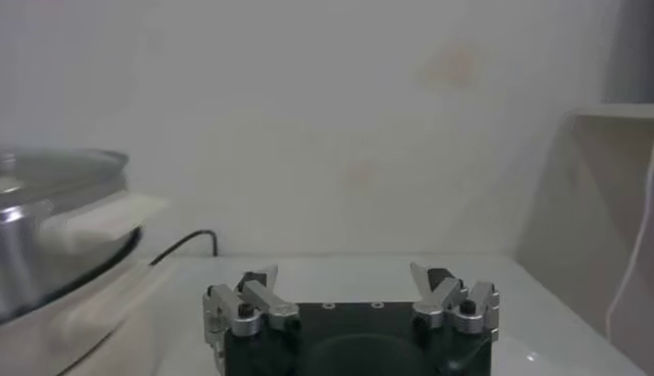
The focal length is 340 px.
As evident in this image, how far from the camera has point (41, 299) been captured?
0.204 m

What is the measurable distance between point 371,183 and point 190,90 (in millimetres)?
328

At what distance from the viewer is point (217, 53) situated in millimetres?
515

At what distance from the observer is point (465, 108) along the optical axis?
541 mm

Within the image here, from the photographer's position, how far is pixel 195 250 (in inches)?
23.82

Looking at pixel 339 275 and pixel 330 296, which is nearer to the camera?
pixel 330 296

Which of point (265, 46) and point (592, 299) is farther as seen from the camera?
point (592, 299)

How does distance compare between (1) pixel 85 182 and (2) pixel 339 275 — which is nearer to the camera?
(1) pixel 85 182

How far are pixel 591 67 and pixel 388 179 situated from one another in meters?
0.359

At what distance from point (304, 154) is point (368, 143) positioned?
0.108m

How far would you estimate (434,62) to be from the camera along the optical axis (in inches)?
20.54

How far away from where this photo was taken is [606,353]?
1.185ft

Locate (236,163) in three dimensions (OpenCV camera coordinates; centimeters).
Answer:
(-15.5, -5.0, 56.2)

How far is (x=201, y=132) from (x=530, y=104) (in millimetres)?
535

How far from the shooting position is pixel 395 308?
0.163 metres

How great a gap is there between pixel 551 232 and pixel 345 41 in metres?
0.487

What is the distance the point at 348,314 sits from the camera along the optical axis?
158 mm

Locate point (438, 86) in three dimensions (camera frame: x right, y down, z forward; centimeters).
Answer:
(17.3, -17.1, 53.1)

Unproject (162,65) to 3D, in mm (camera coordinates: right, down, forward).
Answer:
(-259, -199, 519)

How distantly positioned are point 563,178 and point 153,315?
0.671 meters

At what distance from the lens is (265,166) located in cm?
56.4

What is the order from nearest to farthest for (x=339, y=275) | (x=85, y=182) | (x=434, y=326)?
1. (x=434, y=326)
2. (x=85, y=182)
3. (x=339, y=275)

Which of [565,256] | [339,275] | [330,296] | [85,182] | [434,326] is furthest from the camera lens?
[565,256]
